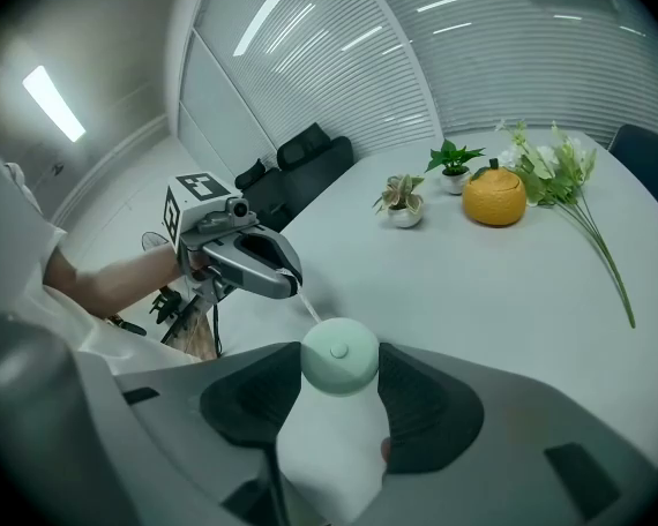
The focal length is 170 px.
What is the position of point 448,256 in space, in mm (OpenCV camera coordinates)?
(165, -8, 211)

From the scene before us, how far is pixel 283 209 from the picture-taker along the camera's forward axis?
1066mm

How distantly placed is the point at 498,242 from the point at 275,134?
142.1 cm

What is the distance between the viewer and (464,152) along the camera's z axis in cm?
22.6

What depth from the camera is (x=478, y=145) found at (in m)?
0.37

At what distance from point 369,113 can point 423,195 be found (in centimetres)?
64.3

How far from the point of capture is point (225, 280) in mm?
169

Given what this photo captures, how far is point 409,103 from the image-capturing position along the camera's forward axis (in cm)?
52.8

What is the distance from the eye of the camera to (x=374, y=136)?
0.73m

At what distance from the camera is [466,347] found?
0.432 feet

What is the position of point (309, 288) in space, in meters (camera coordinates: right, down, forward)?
(-0.035, 0.048, 0.319)

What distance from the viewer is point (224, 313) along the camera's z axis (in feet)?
1.39

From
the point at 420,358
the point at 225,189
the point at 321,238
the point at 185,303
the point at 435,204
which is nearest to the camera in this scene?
the point at 420,358

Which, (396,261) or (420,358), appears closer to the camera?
(420,358)

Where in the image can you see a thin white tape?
(304, 301)

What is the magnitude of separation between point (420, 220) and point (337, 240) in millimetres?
179

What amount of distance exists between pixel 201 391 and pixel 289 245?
0.603 ft
